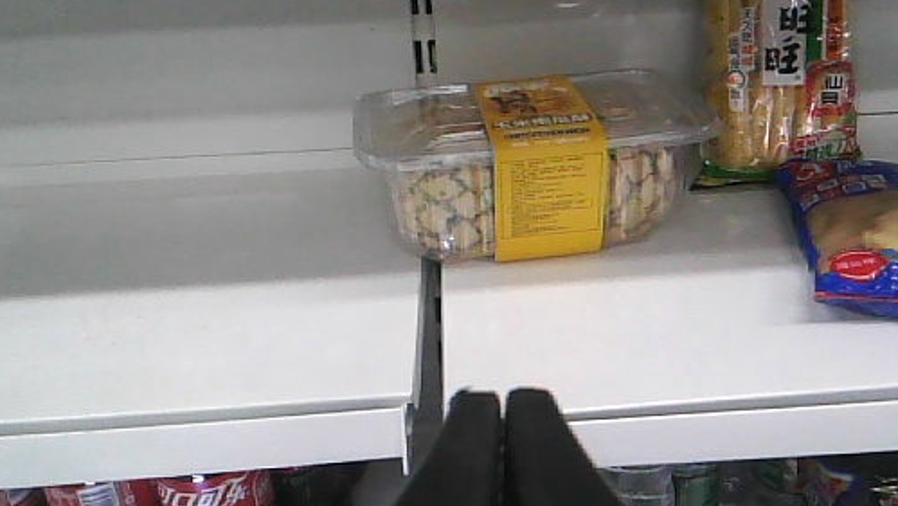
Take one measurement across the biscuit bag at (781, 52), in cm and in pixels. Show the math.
Real span ≈ 10.5 cm
Opposite edges: (708, 51), (850, 53)
Apparent span = sqrt((850 - 708)^2 + (53 - 51)^2) = 142 px
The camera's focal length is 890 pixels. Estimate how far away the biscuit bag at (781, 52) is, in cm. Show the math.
Depth = focal length * real span / apparent span = 890 * 10.5 / 142 = 65.8 cm
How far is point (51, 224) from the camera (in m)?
0.706
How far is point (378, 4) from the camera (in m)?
0.726
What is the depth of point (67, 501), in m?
0.645
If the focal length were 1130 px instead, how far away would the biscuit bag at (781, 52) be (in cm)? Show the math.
Depth = focal length * real span / apparent span = 1130 * 10.5 / 142 = 83.6 cm
